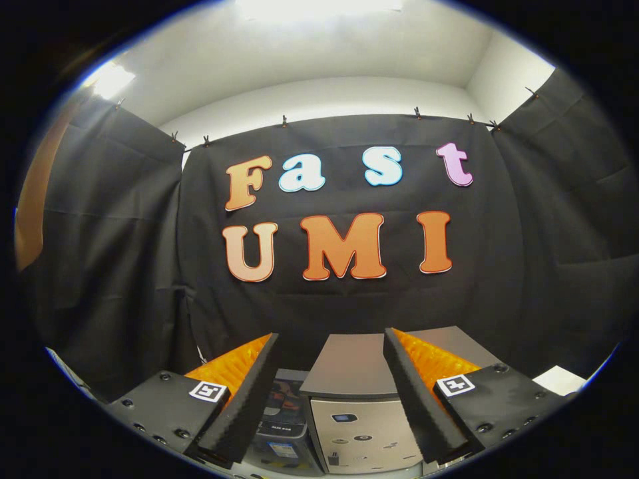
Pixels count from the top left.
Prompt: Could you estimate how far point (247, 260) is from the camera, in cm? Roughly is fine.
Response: Roughly 104 cm.

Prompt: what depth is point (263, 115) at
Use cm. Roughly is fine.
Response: Roughly 133 cm.

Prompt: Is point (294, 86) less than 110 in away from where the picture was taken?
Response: Yes.

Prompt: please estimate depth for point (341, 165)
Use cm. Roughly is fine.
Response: Roughly 102 cm.

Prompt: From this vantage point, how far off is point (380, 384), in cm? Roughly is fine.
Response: Roughly 33 cm.

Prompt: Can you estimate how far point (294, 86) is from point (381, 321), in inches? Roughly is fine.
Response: Roughly 81 in.

